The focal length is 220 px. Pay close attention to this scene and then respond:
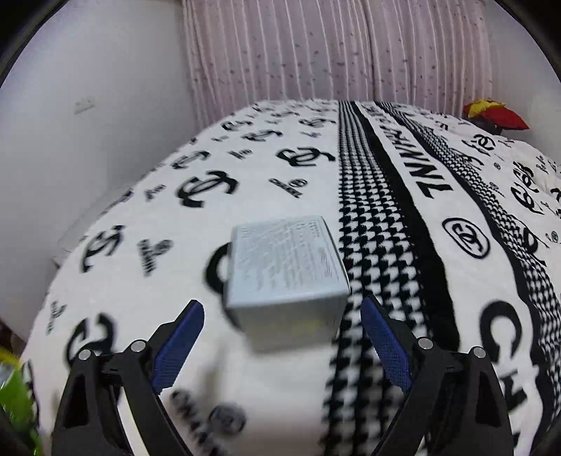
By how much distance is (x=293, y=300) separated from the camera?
0.096 meters

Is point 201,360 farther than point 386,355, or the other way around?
point 201,360

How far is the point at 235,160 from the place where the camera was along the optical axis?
39.8 centimetres

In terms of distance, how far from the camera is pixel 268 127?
0.581 meters

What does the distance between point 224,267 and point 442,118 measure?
1.146 metres

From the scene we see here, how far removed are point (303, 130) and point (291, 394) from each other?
0.591 m

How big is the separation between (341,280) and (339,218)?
14.3 centimetres

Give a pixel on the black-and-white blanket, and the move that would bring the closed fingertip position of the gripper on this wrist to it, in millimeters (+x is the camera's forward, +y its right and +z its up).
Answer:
[245,168], offset (230, -66, 168)

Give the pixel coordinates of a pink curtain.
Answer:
(333, 53)

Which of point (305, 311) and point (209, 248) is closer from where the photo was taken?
point (305, 311)

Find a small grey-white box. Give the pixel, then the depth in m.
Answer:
[286, 272], 0.107 m

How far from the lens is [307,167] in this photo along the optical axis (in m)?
0.349

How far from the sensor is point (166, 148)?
1.571 meters

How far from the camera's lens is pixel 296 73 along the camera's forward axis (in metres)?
1.464

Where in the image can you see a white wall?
(88, 105)

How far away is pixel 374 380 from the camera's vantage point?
0.359ft

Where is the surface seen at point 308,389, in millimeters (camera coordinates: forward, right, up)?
(113, 16, -92)

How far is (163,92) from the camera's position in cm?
131.4

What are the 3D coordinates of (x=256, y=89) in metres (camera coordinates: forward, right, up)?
(1.638, -0.250, 1.450)

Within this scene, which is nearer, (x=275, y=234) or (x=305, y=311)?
(x=305, y=311)

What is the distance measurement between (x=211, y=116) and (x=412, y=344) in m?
2.390
